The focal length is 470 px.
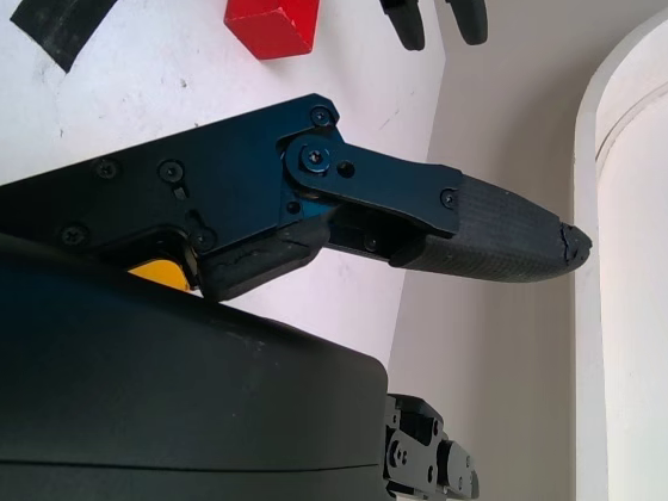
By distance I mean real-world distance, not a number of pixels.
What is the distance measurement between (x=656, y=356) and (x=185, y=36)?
0.59 meters

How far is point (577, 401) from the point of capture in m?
0.45

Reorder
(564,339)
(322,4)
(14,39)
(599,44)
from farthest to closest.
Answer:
(599,44), (564,339), (322,4), (14,39)

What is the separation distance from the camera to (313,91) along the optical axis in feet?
1.42

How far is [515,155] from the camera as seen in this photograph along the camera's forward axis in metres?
0.74

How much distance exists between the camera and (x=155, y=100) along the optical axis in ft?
0.89

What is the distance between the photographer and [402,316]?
663 mm

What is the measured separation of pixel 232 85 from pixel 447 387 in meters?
0.45

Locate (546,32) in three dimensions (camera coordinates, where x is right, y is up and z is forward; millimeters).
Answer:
(383, 392, 823)

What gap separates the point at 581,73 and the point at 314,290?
2.038ft

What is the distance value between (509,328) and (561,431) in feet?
0.43

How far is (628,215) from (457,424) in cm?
36.0

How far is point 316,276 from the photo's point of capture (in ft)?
1.50

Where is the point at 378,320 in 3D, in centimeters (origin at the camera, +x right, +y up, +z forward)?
(6.0, -9.2, 62.0)

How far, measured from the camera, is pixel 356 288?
21.38 inches

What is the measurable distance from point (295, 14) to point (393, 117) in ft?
1.12

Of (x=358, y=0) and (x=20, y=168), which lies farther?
(x=358, y=0)

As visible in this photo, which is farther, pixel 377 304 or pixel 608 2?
pixel 608 2

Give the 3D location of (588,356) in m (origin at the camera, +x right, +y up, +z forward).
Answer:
(0.260, -0.108, 0.468)

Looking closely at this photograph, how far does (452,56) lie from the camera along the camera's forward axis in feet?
2.90

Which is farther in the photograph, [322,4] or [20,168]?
[322,4]

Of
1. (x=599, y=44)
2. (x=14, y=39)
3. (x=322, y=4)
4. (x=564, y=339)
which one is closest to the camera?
(x=14, y=39)

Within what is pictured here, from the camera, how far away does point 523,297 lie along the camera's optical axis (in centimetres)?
60.8
